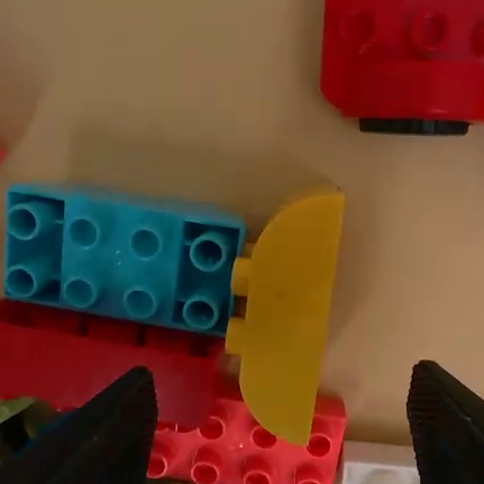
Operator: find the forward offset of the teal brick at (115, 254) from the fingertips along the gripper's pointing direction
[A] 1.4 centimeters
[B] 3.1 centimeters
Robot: B
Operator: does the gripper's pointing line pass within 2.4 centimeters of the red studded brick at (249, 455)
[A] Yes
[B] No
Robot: B
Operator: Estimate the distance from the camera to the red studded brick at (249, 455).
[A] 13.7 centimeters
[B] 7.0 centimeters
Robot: A
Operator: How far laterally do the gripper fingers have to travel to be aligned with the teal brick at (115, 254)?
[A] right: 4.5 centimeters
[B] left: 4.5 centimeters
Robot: B
